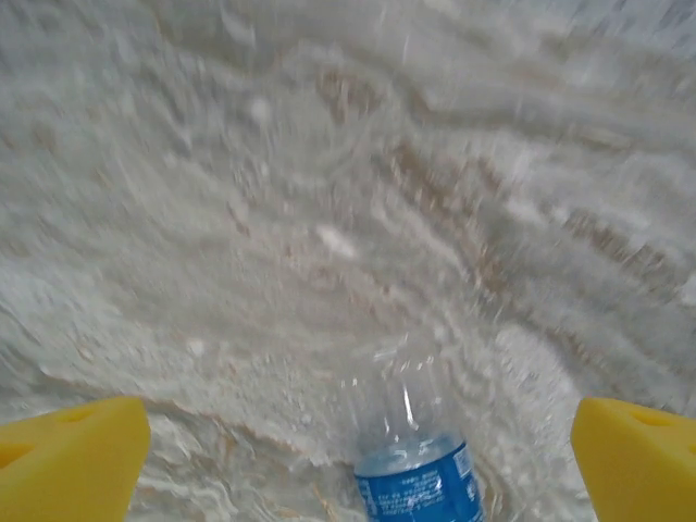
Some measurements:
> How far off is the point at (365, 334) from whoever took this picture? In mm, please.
290 millimeters
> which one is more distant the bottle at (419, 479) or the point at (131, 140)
the point at (131, 140)
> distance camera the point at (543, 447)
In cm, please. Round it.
30 centimeters
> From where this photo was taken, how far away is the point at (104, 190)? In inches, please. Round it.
11 inches
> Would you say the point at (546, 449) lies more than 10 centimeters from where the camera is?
yes
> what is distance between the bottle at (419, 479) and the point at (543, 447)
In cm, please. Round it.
13 centimeters
